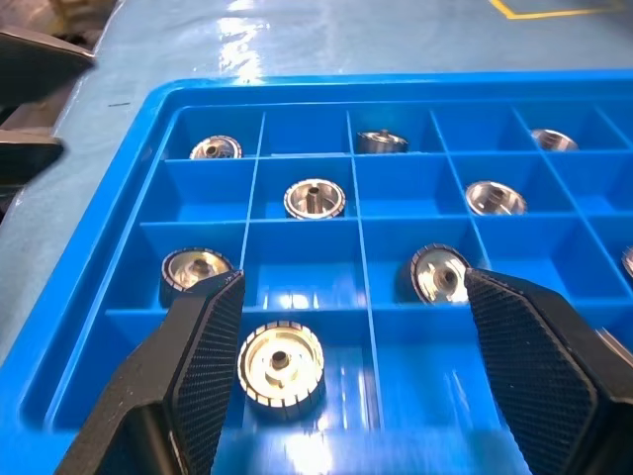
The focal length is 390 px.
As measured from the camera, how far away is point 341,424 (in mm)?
159

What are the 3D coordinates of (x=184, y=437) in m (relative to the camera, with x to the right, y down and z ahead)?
(-0.021, 0.033, 0.064)

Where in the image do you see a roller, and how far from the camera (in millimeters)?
[280, 363], 149 millimeters

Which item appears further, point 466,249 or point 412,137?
point 412,137

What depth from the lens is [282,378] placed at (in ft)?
0.47

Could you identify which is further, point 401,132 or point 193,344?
point 401,132

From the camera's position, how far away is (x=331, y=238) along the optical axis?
19.6cm

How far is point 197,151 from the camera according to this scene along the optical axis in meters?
0.23

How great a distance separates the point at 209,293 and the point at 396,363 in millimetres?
115

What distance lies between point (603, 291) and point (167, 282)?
0.19 meters

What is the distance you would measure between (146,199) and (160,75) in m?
0.27

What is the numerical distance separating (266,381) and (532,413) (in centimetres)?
9.5

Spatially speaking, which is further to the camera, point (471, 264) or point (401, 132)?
point (401, 132)

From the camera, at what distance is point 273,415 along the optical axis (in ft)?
0.48

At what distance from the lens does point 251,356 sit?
14.9 centimetres

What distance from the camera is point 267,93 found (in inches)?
9.04

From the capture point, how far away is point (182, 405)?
0.06 meters

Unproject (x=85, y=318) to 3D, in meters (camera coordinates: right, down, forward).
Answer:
(-0.080, 0.028, 0.138)
